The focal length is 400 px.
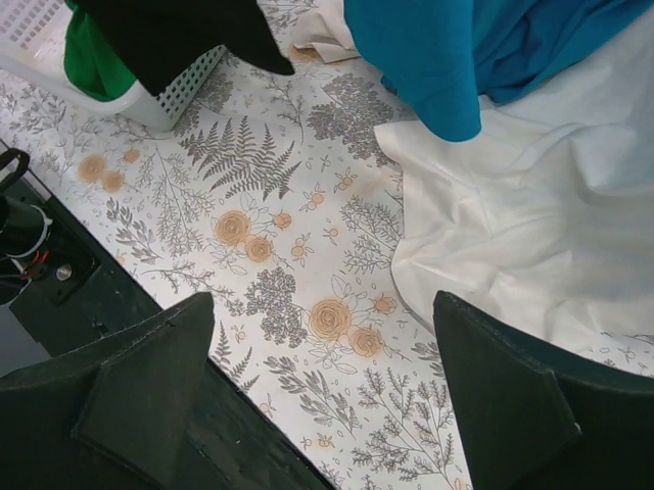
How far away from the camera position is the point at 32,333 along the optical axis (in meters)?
0.451

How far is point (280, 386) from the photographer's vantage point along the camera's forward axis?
38.3cm

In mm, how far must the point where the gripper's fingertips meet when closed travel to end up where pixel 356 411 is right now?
252

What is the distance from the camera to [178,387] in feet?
0.373

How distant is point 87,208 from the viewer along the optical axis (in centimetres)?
48.2

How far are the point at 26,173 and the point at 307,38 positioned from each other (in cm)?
40.0

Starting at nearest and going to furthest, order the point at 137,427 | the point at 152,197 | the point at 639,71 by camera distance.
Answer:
the point at 137,427, the point at 639,71, the point at 152,197

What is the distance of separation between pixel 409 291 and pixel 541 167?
17.5 centimetres

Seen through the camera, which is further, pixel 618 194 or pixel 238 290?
pixel 238 290

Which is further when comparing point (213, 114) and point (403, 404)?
point (213, 114)

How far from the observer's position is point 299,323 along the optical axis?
0.396 meters

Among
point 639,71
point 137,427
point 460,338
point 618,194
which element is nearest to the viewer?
point 137,427

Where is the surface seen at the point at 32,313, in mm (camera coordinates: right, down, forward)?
(-341, 74, 458)

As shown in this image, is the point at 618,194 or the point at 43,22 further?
the point at 43,22

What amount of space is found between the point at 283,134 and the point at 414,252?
0.668 ft

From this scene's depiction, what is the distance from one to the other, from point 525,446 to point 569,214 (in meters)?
0.350

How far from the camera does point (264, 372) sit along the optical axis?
39.0cm

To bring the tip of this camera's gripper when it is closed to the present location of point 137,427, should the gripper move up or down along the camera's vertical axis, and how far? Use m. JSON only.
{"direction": "down", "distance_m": 0.021}

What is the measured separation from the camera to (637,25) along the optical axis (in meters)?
0.340

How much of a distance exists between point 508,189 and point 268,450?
0.334m

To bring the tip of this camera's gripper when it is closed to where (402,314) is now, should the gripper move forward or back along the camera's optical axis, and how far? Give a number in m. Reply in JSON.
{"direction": "forward", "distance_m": 0.230}

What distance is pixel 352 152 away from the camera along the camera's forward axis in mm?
435

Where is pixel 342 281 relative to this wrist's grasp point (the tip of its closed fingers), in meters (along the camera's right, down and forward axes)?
(0.017, 0.012, 0.250)

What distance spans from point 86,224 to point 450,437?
18.06 inches

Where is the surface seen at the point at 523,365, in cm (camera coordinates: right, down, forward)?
(4.0, 2.4, 8.1)

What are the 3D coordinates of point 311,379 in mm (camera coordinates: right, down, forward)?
(-15, 123, 379)

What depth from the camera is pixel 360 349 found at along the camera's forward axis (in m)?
0.378
